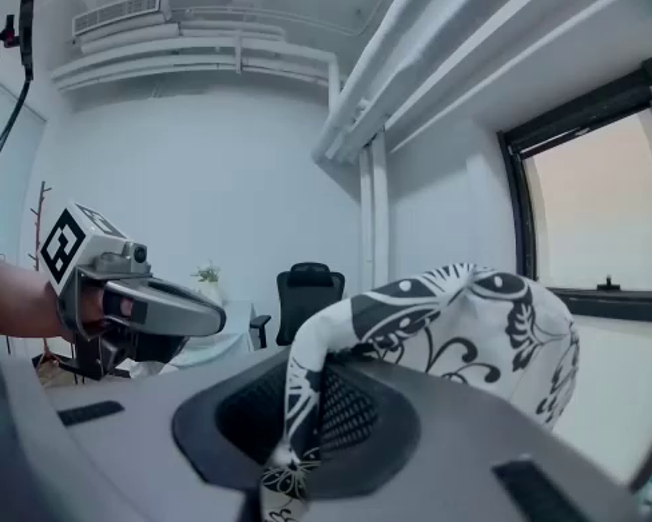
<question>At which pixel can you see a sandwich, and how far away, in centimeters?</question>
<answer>Can't see any sandwich.</answer>
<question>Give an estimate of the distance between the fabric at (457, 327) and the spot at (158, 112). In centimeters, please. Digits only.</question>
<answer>240.6</answer>
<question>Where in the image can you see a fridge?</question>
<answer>Not found.</answer>
